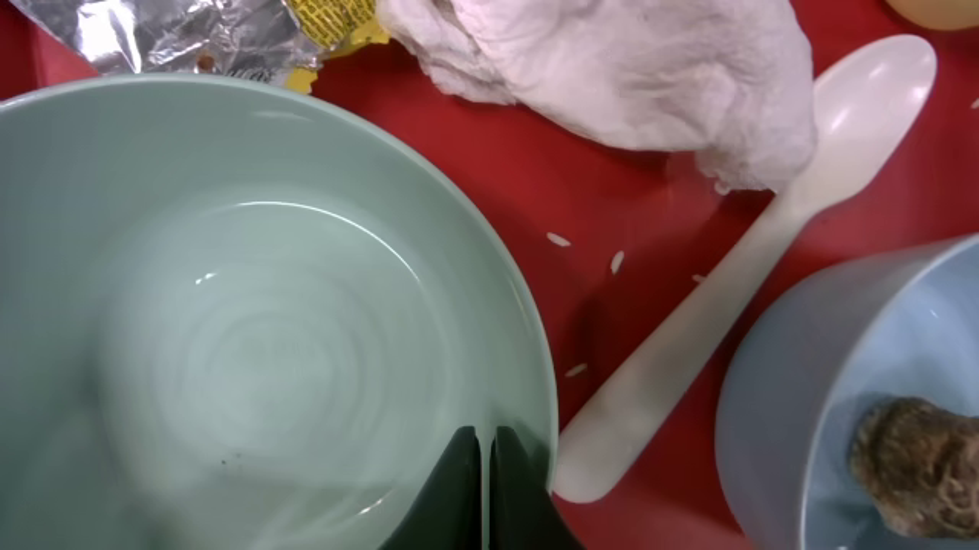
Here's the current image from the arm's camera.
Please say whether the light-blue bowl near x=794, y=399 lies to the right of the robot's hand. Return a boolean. True
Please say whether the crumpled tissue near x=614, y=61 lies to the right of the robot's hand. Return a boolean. True
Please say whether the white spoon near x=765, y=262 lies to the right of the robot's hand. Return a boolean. True
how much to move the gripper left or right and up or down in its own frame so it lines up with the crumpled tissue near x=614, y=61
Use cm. right: 2.9, up: 6.7
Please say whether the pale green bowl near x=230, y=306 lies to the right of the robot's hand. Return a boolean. False
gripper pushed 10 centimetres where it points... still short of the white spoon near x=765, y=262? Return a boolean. False
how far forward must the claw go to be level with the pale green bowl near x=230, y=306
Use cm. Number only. 3.3
